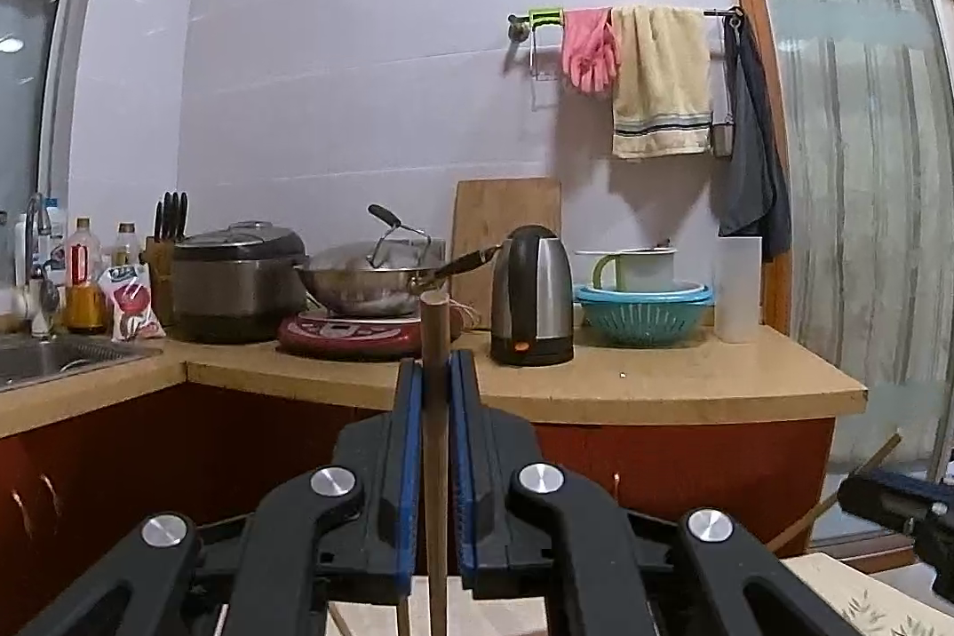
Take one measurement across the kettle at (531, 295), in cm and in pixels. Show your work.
Actual span ≈ 13.7 cm
Endpoints: (492, 295), (571, 295)
Span in pixels = 571 - 492 = 79 px
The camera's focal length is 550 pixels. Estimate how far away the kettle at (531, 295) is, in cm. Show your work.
Distance = focal length * actual span / span in pixels = 550 * 13.7 / 79 = 95.4 cm
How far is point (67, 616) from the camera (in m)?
0.04
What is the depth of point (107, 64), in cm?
133.3
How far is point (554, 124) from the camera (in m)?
1.28
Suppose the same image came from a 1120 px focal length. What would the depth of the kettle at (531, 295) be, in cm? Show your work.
Distance = focal length * actual span / span in pixels = 1120 * 13.7 / 79 = 194.2 cm
